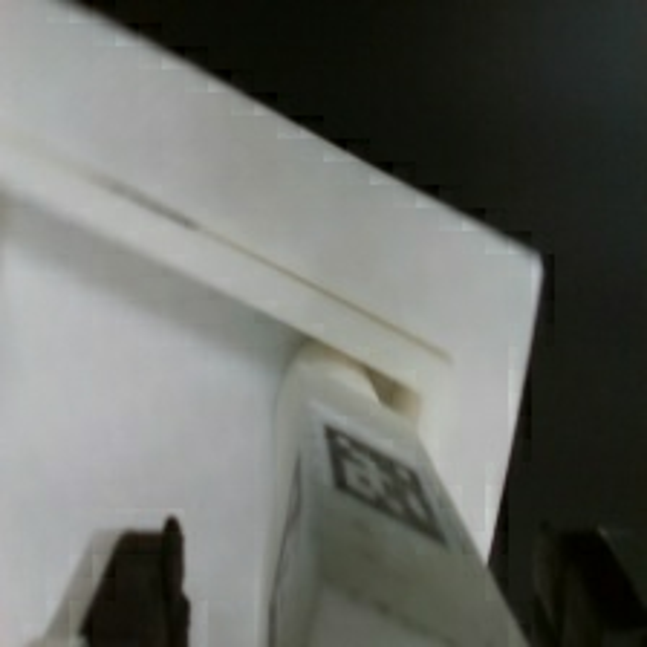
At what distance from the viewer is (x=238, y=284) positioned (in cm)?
11.9

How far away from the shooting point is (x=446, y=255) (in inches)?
4.79

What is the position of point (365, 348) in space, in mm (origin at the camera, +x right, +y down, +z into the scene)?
(10, 4, 122)

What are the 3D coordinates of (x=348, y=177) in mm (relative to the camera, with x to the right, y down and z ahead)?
(5, -21, 118)

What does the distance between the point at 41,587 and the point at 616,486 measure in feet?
0.644

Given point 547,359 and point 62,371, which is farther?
point 547,359

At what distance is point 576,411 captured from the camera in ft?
0.529

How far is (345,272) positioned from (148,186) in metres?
0.051

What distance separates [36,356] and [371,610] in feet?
0.390

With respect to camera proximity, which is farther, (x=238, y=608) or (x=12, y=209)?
(x=238, y=608)

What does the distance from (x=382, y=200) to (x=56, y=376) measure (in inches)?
3.97

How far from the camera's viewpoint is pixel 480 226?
15.0cm

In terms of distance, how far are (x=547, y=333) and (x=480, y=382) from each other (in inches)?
1.80

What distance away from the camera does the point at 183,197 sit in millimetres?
116

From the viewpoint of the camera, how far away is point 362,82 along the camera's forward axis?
14.0cm

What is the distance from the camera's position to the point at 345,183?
118 mm

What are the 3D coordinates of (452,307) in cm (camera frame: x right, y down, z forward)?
(3.3, -0.2, 12.3)

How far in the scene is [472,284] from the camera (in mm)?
123

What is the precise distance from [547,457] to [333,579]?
4.90 inches

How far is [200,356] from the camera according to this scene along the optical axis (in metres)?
0.141
